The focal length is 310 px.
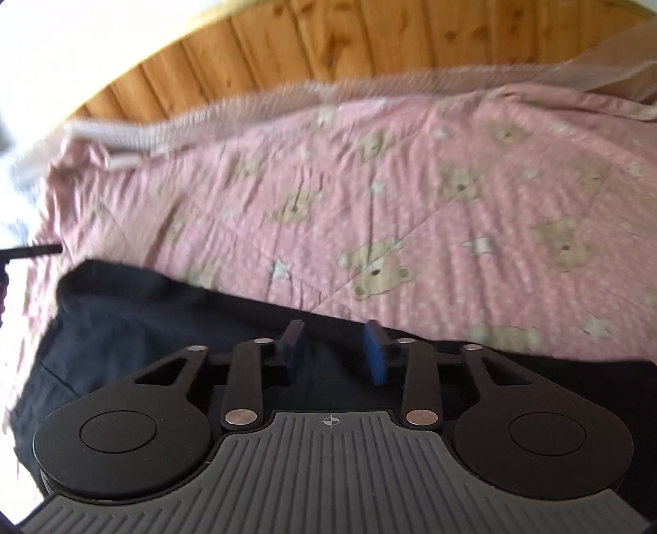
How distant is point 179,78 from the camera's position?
38.1 centimetres

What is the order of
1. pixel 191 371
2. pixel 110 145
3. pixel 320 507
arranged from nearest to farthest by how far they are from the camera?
pixel 320 507
pixel 191 371
pixel 110 145

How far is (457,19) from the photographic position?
0.968ft

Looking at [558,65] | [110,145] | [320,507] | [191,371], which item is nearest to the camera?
[320,507]

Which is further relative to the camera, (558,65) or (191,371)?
(558,65)

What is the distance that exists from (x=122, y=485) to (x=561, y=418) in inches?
3.55

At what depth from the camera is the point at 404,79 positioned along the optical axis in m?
0.383

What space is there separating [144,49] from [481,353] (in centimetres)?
58.8

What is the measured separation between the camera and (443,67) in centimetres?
35.8

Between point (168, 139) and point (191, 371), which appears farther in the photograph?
point (168, 139)

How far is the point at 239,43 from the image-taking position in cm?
34.5

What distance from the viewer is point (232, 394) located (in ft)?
0.218

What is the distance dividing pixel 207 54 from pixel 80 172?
0.340 metres

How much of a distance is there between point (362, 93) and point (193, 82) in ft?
0.898

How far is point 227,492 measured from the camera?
3.9 cm

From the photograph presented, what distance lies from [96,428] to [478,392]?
0.295ft

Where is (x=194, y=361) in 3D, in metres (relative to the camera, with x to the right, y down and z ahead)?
(-0.041, 0.026, 0.080)

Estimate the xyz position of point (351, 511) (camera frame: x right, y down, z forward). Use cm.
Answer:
(0.2, 3.7, 3.7)

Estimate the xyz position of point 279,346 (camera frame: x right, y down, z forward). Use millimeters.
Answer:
(-19, 25, 98)

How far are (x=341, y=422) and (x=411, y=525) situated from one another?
28mm

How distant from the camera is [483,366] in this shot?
0.079m

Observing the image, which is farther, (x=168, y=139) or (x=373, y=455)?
(x=168, y=139)

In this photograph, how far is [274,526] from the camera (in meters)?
0.033
